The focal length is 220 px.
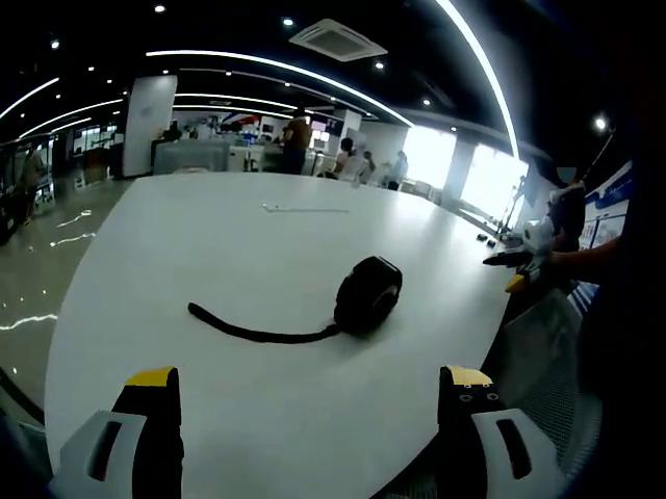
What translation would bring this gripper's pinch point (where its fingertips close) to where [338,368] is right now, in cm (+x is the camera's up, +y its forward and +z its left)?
(-5.1, 9.7, -1.5)

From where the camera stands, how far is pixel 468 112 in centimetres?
327.0

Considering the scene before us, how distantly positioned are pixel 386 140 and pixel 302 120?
3.84 m

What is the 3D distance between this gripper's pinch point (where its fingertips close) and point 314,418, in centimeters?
8.8

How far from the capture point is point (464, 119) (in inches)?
143.72

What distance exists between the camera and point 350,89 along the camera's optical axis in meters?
3.86

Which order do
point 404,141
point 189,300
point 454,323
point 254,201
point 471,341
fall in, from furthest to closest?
point 404,141 > point 254,201 > point 454,323 > point 471,341 > point 189,300

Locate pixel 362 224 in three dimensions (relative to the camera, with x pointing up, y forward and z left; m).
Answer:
(0.122, 0.660, -0.128)

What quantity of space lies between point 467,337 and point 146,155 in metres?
5.85

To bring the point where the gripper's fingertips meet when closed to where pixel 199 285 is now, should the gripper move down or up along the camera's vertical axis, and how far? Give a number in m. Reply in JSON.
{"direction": "up", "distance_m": 0.029}

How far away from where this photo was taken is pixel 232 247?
37.0 centimetres

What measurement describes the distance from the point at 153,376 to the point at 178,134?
13.744 feet

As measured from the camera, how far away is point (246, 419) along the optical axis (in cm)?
14.2

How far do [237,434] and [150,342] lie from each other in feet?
0.43

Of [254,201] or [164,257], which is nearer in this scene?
[164,257]

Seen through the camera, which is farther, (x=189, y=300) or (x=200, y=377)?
(x=189, y=300)

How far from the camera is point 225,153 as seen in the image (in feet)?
3.55

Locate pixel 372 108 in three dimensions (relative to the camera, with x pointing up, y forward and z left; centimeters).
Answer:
(442.5, 503.1, -145.8)

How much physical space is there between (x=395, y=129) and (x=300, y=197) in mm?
6315

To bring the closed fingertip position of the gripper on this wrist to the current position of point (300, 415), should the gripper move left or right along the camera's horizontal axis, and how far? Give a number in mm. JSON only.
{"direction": "left", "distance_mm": 21}

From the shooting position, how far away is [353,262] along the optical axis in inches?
16.75

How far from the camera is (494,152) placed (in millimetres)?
3421

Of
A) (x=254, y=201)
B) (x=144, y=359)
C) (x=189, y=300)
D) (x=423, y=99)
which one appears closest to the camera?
(x=144, y=359)

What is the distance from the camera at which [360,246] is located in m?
0.50

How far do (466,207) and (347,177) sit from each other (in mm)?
3129

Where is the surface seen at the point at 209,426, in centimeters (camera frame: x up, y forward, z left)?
(-13.2, 12.5, 9.0)

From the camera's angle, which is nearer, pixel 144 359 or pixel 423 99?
pixel 144 359
